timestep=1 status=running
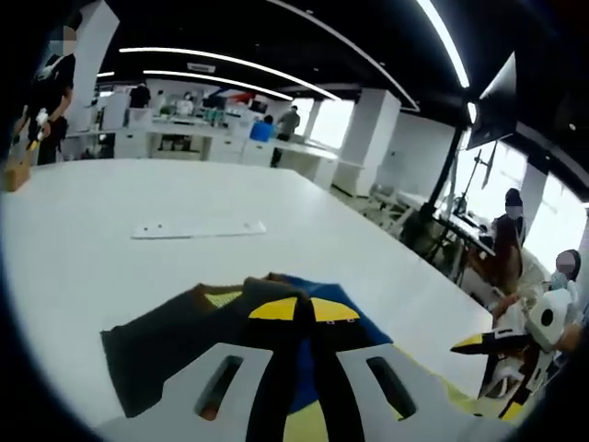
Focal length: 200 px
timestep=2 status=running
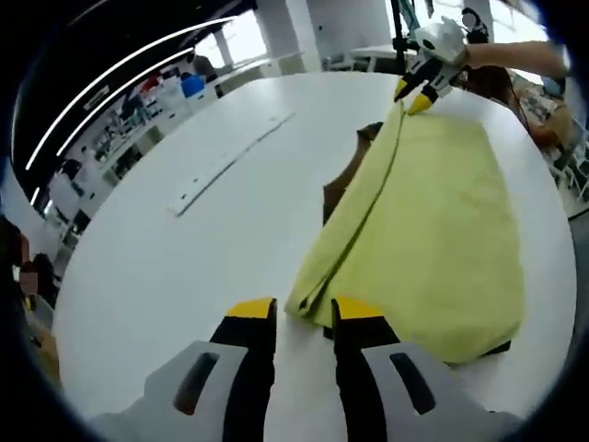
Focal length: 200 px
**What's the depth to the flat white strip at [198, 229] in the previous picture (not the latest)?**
About 0.36 m

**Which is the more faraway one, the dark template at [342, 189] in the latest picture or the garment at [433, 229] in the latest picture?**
The dark template

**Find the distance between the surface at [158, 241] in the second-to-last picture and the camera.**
About 0.29 m

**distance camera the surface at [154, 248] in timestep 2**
About 0.22 m

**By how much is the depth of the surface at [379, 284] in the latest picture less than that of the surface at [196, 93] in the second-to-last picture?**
4.24 m

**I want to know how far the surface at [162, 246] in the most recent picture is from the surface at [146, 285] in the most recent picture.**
About 0.06 m

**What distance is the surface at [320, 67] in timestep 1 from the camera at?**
About 3.36 m

